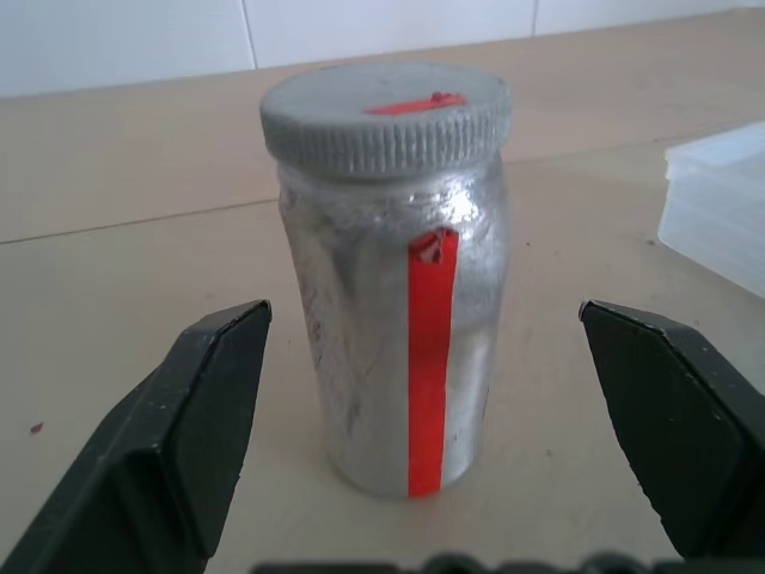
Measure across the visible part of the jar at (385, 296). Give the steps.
Physical size ≈ 12.0 cm
Endpoints: (385, 62), (385, 495)
Size in the image = 495 − 62 = 433 px
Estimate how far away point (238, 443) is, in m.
0.08
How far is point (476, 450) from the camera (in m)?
0.15
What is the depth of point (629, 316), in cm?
8.5
